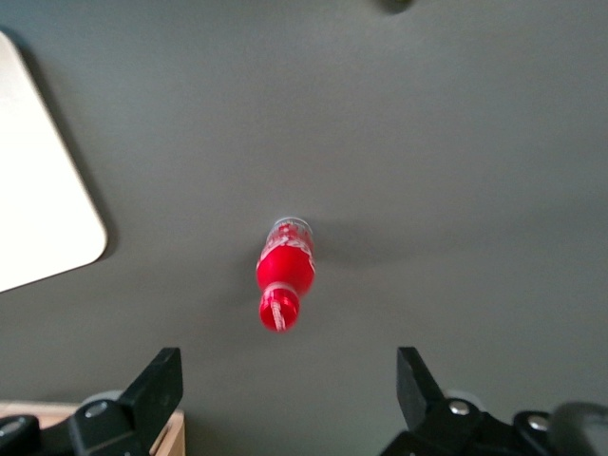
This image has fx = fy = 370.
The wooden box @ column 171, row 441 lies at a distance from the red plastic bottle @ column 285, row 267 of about 32 cm.
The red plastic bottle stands 18 cm high.
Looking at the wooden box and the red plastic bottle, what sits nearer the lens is the red plastic bottle.
